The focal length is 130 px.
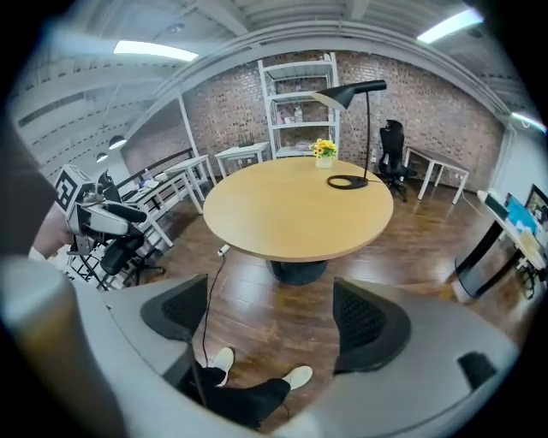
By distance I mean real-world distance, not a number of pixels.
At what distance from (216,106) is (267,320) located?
3.54 metres

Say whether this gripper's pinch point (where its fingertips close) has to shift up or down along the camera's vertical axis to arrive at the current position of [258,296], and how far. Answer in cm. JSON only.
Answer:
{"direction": "down", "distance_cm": 58.8}

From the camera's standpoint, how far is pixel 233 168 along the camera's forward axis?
297.8 cm

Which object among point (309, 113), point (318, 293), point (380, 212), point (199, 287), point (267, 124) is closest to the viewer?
point (199, 287)

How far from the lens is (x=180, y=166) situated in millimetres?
2101

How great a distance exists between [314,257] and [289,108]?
102.66 inches

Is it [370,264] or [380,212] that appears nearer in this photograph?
[380,212]

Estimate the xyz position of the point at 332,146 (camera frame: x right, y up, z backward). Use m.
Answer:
(0.374, 0.431, -0.713)

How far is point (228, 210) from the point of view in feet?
1.81

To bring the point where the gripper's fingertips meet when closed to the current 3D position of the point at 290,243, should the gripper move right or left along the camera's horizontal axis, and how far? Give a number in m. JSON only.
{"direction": "right", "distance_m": 0.057}

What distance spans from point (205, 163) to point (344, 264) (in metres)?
3.82

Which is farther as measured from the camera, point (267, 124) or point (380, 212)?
point (267, 124)

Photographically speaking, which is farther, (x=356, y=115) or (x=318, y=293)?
(x=356, y=115)

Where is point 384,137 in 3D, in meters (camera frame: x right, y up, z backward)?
(1.700, 1.196, -1.429)

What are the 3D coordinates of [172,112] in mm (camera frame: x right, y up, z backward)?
(-2591, 2649, -2264)

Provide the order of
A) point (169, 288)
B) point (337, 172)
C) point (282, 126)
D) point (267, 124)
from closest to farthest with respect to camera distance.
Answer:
point (169, 288)
point (337, 172)
point (282, 126)
point (267, 124)

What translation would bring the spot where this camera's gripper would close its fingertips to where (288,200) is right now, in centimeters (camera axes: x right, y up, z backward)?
(7.4, 11.5, -43.7)

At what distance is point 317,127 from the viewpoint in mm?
2031

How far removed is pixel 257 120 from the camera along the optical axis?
7.144ft

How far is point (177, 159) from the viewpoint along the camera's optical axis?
112.56 inches

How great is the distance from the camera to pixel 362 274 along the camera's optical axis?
90.7 centimetres

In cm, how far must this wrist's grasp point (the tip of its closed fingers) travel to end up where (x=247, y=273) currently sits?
110.9

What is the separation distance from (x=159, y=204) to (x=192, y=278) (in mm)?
3291

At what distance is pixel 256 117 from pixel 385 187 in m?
2.55

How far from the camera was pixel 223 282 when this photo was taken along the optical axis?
1.03 meters

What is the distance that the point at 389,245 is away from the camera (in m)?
1.05

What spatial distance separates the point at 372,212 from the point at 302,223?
277 millimetres
